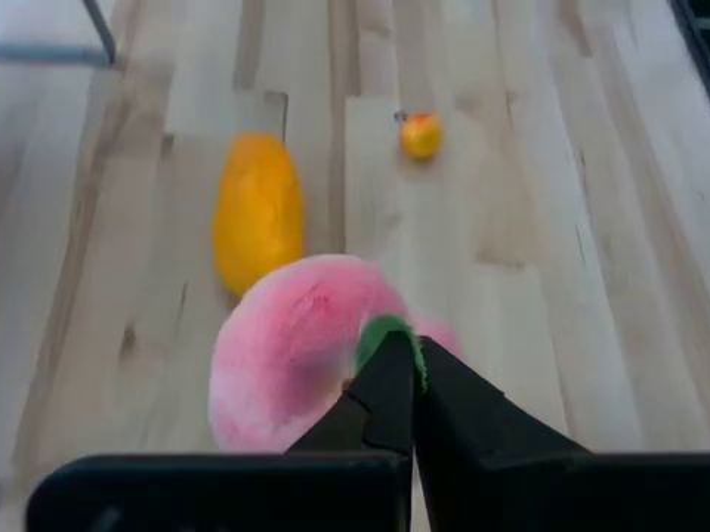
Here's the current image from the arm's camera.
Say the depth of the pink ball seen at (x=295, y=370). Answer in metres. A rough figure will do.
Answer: Somewhere near 0.12m.
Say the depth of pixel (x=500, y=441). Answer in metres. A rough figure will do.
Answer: Somewhere near 0.06m.
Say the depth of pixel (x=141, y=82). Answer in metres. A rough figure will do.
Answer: Somewhere near 0.36m.
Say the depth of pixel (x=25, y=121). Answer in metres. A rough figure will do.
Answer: Somewhere near 0.34m.
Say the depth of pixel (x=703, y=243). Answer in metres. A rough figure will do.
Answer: Somewhere near 0.34m.
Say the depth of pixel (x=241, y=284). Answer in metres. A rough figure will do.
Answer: Somewhere near 0.27m.
